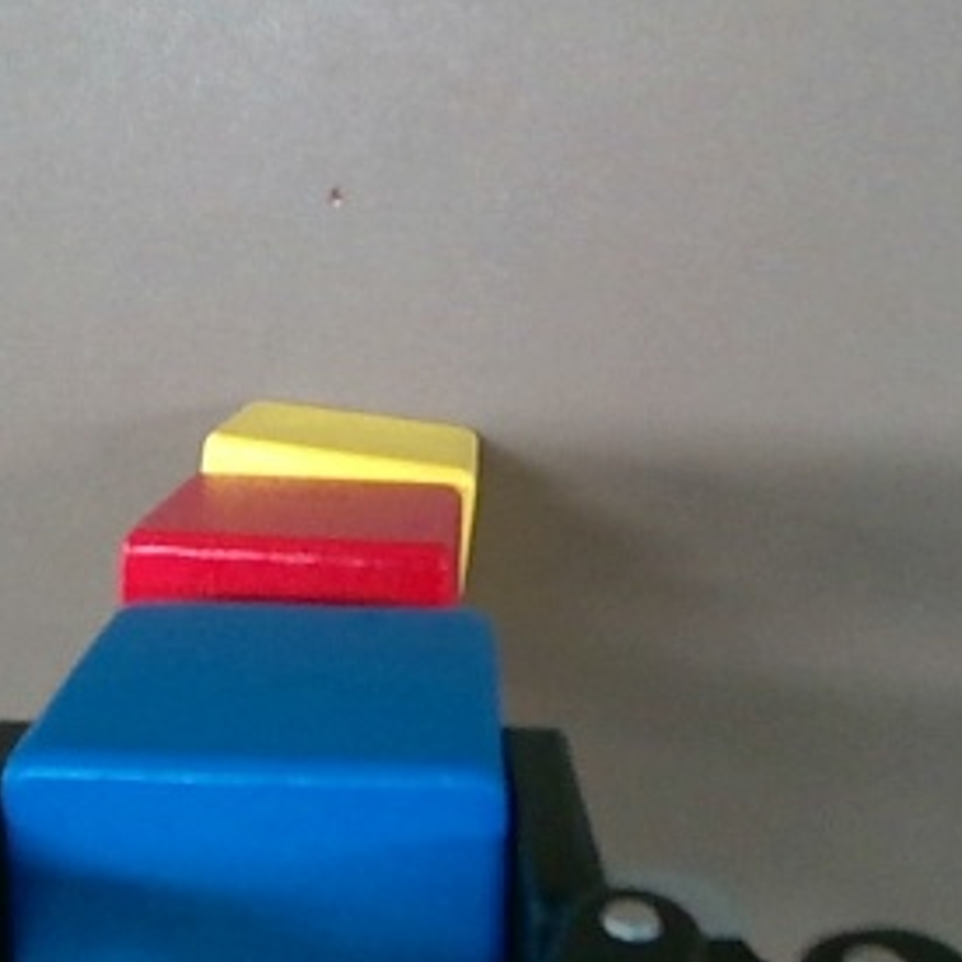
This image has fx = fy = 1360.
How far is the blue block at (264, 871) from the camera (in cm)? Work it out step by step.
Physical span ≈ 4.9 cm
Edges: (8, 871), (508, 871)
Apparent span = 508 - 8 = 500 px
Distance = focal length * physical span / apparent span = 1360 * 4.9 / 500 = 13.3 cm
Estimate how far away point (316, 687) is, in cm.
15.1
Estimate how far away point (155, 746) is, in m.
0.135
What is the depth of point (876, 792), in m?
0.288
